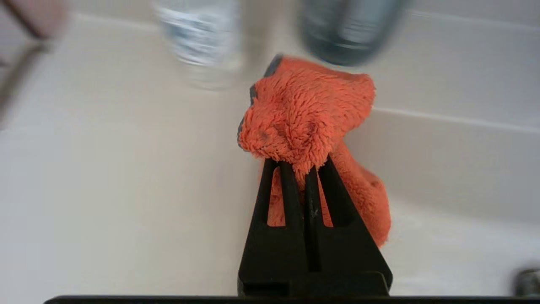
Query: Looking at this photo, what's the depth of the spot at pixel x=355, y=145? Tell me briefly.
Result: 26.8 cm or so.
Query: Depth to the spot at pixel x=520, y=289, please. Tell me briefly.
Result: Estimated at 24.6 cm.
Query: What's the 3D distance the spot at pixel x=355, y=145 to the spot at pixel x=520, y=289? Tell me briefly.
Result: It's about 19.6 cm.
